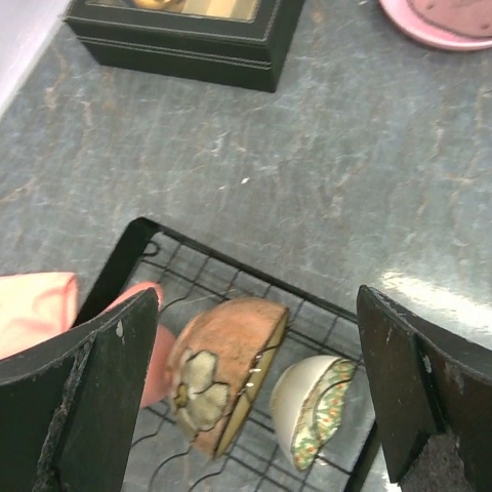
Is the smaller floral bowl near (306, 404) sitting left or right of the fingertips?
Answer: right
What's the distance between the gripper's fingertips and the pink plate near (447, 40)?
Answer: 42.3 centimeters
In gripper-forward terms, how far away is the smaller floral bowl near (306, 404) from the tips?
Answer: 2.0 centimeters
